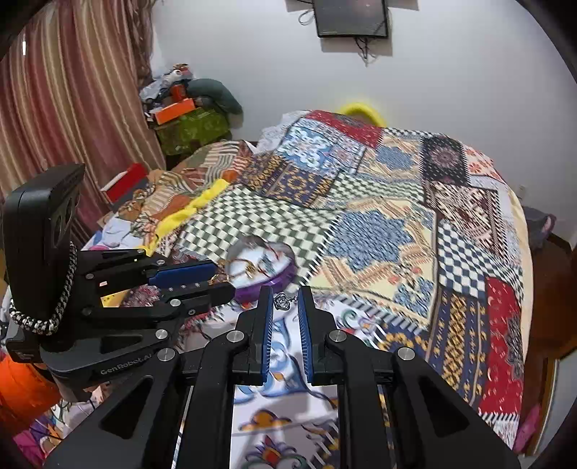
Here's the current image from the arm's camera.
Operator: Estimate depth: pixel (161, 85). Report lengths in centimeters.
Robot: 124.1 centimeters.
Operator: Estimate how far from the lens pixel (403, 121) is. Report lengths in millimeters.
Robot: 1041 millimeters.
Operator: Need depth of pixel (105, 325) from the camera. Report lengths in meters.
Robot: 0.092 meters.
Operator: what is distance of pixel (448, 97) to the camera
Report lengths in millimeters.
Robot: 775 millimeters.
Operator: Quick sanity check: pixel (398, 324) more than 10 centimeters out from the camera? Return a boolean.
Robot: True
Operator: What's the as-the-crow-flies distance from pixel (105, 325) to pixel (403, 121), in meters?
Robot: 1.462 meters.
